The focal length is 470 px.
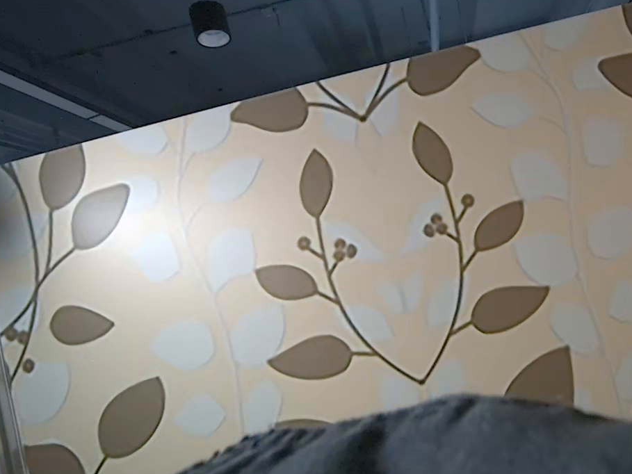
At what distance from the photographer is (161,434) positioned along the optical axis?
2.392ft

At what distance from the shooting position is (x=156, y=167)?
0.754 meters

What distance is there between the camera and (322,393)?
670mm

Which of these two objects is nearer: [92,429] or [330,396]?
[330,396]

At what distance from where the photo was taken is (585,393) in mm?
572

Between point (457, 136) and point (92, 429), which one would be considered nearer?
point (457, 136)

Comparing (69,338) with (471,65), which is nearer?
(471,65)

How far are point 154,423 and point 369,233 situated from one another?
39.5 centimetres

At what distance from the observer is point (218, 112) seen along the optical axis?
734 millimetres

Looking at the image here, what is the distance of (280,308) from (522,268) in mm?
345

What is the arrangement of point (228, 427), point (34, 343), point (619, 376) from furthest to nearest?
point (34, 343), point (228, 427), point (619, 376)

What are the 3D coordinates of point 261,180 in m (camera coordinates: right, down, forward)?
(-0.069, -0.074, 0.708)

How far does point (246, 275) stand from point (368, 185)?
21.0 centimetres

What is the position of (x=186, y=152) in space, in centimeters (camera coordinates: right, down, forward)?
(-17.2, -11.2, 74.2)

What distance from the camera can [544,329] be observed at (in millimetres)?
591

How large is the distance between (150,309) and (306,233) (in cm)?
24.4

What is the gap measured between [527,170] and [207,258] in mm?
467

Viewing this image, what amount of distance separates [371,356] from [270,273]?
7.07 inches

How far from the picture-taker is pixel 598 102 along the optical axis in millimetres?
581

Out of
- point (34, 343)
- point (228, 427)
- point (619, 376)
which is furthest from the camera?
point (34, 343)

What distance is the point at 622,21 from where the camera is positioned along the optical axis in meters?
0.576

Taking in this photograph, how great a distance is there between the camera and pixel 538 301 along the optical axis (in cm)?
59.5

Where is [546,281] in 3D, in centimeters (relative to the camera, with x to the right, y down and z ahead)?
(31.9, 5.7, 59.3)
